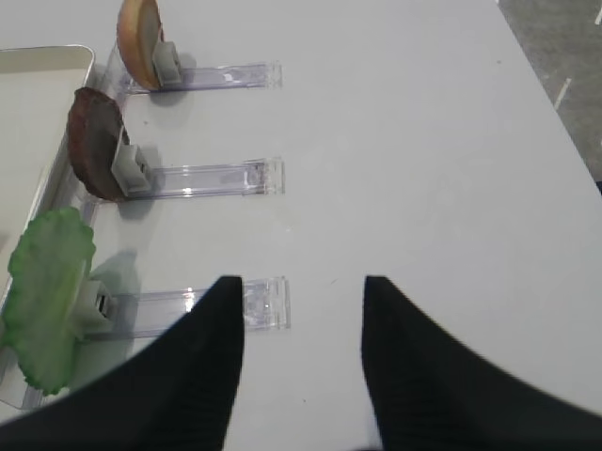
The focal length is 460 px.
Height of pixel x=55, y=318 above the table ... 58 mm
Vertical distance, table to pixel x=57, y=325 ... 53 mm
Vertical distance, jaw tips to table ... 205 mm
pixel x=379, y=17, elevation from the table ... 0 mm
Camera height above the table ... 318 mm
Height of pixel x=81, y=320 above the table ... 26 mm
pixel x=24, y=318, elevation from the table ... 89 mm
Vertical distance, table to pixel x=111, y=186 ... 34 mm
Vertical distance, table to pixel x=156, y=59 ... 43 mm
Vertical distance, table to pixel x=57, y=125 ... 0 mm
